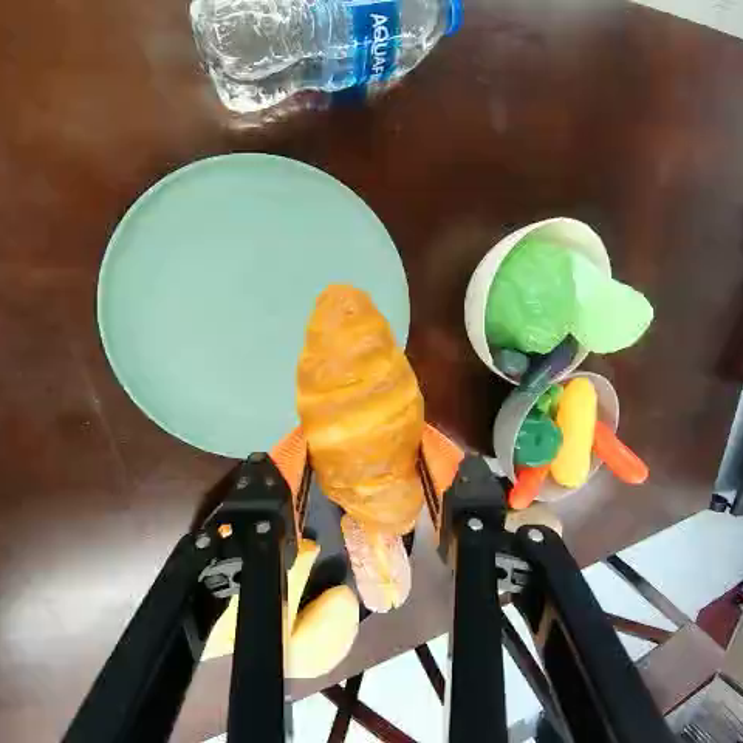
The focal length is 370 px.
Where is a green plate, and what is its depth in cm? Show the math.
Location: (220, 259)
Edges: (123, 384), (363, 201)
Apparent size = √((363 − 123)² + (384 − 201)²) = 302 px
Physical size ≈ 24.3 cm
Depth = focal length × physical size ÷ apparent size = 370 × 24.3 ÷ 302 = 29.8 cm
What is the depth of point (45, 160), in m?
0.244
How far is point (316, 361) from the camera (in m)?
0.171
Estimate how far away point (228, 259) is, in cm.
30.0
